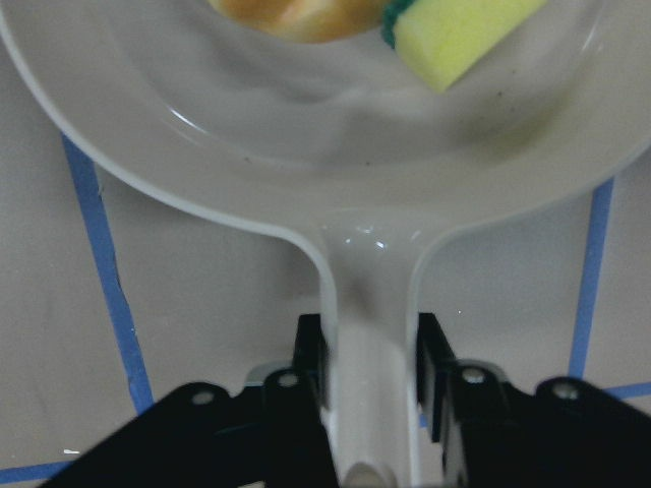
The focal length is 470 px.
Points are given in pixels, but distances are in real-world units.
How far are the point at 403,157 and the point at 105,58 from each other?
4.57 inches

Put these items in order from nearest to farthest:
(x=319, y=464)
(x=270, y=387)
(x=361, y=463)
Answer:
(x=319, y=464), (x=270, y=387), (x=361, y=463)

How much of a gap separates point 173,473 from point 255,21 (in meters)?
0.139

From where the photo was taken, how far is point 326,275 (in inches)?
5.71

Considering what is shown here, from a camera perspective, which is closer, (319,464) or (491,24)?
(319,464)

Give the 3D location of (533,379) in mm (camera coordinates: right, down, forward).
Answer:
(112, 75, 258)

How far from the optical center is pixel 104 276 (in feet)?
0.698

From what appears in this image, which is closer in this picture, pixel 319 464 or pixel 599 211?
pixel 319 464

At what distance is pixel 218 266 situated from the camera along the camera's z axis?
0.720 feet

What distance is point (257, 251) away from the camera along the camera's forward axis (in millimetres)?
220

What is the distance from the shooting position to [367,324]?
0.145 metres

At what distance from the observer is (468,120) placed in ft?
0.620

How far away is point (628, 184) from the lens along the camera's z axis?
0.778 feet

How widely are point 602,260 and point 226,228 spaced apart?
0.633 feet

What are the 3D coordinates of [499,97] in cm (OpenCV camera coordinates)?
(6.7, -5.8, 18.7)

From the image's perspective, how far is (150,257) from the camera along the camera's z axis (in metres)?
0.214

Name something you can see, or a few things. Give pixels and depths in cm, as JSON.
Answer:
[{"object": "dustpan handle", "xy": [370, 346], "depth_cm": 14.3}]

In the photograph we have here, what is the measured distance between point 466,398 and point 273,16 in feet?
0.429
